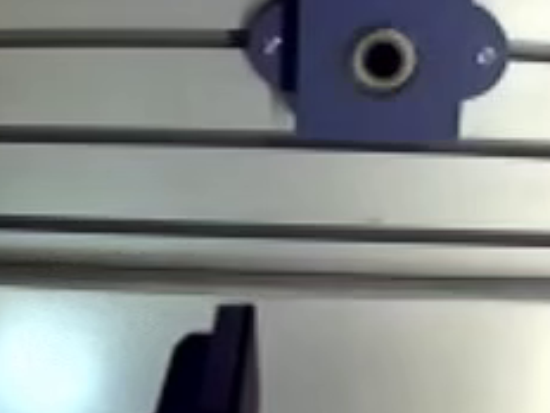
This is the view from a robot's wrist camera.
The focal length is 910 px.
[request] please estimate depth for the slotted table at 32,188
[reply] From where the picture was taken, the slotted table at 32,188 is about 45.6 cm away.
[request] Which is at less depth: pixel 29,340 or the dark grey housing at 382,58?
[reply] The nearer to the camera, of pixel 29,340 and the dark grey housing at 382,58, is the dark grey housing at 382,58.
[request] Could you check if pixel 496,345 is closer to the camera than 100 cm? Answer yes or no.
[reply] Yes
